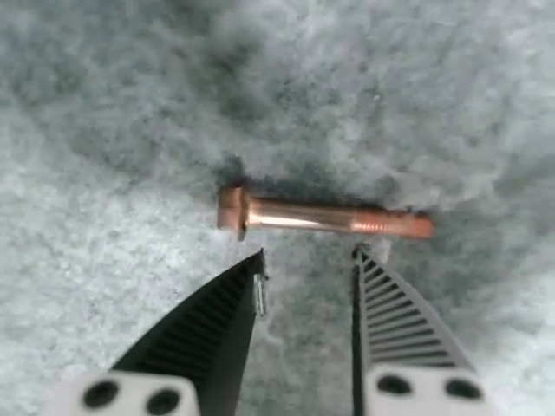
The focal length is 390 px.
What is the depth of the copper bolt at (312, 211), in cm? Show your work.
Physical span ≈ 6.8 cm
Endpoints: (218, 211), (410, 211)
Span in pixels = 410 - 218 = 192 px
Distance = focal length · physical span / span in pixels = 390 · 6.8 / 192 = 13.8 cm
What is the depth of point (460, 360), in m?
0.080
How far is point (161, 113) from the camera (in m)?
0.124
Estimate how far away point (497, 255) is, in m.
0.149
